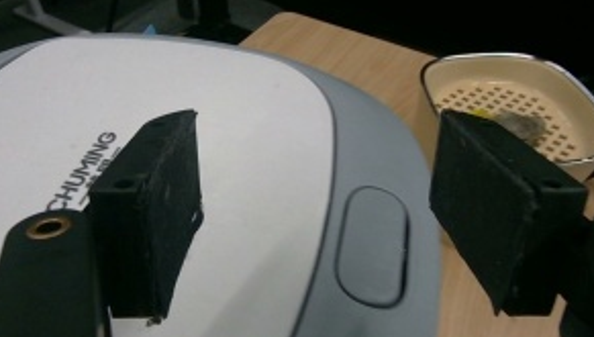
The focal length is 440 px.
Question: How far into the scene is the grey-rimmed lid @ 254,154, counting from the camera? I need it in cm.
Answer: Depth: 16 cm.

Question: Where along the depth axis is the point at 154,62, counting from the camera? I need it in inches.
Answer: Around 8 in.

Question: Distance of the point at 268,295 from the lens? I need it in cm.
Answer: Depth: 12 cm.

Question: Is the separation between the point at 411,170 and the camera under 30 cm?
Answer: Yes

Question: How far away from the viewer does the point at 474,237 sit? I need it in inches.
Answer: It's 4 in away.

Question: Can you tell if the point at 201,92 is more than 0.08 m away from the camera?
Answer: Yes

